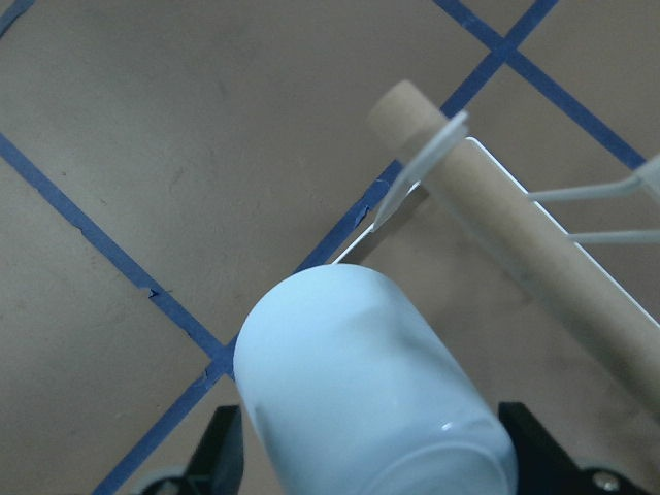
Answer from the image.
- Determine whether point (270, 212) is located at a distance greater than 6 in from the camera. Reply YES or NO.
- YES
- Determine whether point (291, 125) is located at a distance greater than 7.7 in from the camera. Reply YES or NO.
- YES
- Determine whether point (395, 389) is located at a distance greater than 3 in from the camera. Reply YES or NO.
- YES
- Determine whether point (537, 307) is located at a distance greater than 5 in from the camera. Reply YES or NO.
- YES
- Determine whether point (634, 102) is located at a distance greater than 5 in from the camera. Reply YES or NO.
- YES
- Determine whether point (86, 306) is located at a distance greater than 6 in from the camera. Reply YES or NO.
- YES
